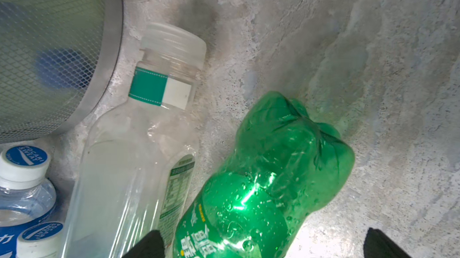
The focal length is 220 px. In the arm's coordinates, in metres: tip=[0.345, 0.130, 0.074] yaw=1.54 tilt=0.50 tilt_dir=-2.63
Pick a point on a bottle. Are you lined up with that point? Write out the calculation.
Bottle: pixel (286, 170)
Going straight down, the gripper lands at: (266, 228)
Gap right in the image ≈ 0.009 m
Gap up in the image ≈ 0.026 m
Image right, in the arm's axes = (cos(yaw), sin(yaw)) = (cos(1.54), sin(1.54)) = (0.031, 1.000)
Image up, in the arm's axes = (-sin(yaw), cos(yaw)) = (-1.000, 0.031)
Move = gap right × image right + gap up × image up = 0.009 × (0.031, 1.000) + 0.026 × (-1.000, 0.031) = (-0.026, 0.010) m
Goal = tip + move = (0.345, 0.130) + (-0.026, 0.010) = (0.319, 0.140) m
Distance to move = √((-0.026)² + 0.010²) = 0.028 m
Lined up (within 0.02 m)? 0.028 ≥ 0.02, so no
